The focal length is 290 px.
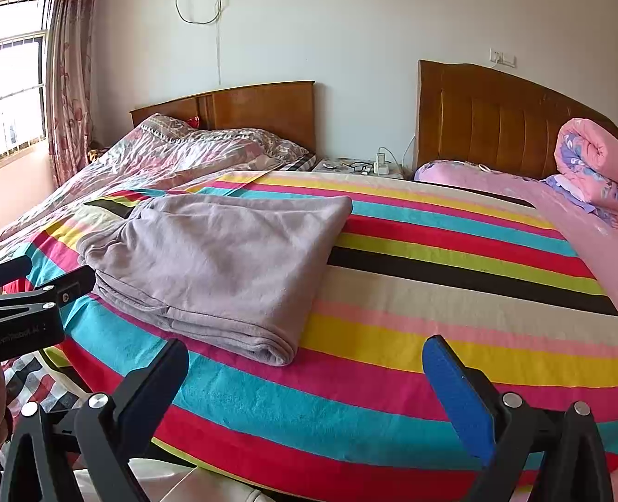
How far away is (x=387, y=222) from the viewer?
45.4cm

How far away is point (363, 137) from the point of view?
1.648 metres

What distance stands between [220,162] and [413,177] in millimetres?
1059

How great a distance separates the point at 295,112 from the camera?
1.624 meters

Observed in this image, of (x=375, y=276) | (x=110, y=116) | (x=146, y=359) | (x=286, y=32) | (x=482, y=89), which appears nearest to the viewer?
(x=146, y=359)

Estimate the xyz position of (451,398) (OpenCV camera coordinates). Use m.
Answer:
(0.050, 0.051, 0.081)

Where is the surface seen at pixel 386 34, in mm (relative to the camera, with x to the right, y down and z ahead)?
(452, -1273, 1278)

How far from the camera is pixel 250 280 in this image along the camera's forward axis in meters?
0.267

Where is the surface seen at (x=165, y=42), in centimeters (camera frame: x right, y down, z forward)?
(-108.8, -161.0, 154.0)

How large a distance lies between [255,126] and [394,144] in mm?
888

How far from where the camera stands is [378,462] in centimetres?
15.3

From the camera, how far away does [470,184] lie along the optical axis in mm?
1027

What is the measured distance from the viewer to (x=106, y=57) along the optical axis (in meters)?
1.654

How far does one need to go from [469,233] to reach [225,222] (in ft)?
1.233

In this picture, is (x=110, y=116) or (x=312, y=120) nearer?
(x=312, y=120)

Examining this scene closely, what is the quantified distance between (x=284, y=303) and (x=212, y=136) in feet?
5.398

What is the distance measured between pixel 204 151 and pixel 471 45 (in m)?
1.721

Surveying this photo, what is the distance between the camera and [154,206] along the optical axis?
397mm

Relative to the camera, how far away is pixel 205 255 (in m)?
0.291

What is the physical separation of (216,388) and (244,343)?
4.9 cm

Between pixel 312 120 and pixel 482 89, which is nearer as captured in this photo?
pixel 482 89

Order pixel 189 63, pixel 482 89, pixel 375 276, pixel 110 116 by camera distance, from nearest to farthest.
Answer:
pixel 375 276
pixel 482 89
pixel 189 63
pixel 110 116

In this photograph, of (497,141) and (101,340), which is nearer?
(101,340)
